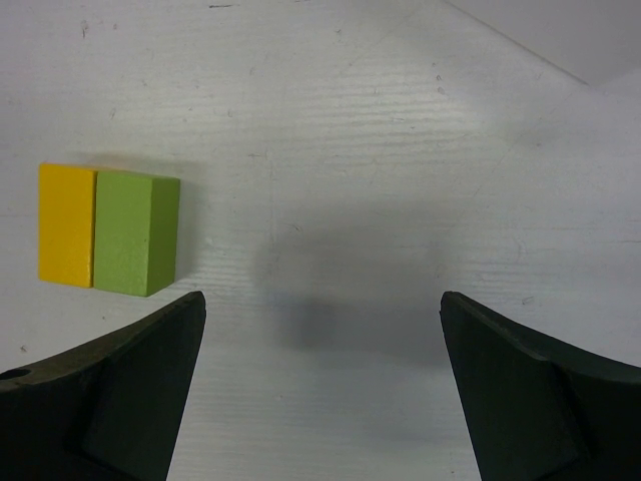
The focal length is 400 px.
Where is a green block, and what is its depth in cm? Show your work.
Location: (136, 204)
Opposite edges: (132, 294), (139, 173)
Apparent span = sqrt((139 - 132)**2 + (294 - 173)**2) = 121 px
Real span ~ 4.9 cm
Distance = focal length * real span / apparent span = 400 * 4.9 / 121 = 16.2 cm
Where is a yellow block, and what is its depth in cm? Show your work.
Location: (67, 185)
Opposite edges: (63, 283), (68, 166)
Apparent span = sqrt((68 - 63)**2 + (283 - 166)**2) = 117 px
Real span ~ 4.8 cm
Distance = focal length * real span / apparent span = 400 * 4.8 / 117 = 16.4 cm
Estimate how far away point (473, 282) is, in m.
0.17
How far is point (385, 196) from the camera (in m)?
0.16
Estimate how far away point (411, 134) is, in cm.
15.9
